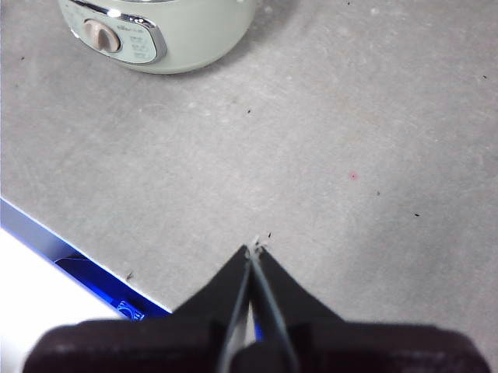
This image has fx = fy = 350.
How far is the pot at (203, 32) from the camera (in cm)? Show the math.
Physical size ≈ 19.5 cm
Edges: (76, 37), (242, 37)
Size in the image = 242 − 76 = 166 px
Depth = focal length × physical size ÷ size in the image = 350 × 19.5 ÷ 166 = 41.1 cm
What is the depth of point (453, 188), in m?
0.45
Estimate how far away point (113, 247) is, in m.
0.39
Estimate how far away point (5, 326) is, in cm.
37.0
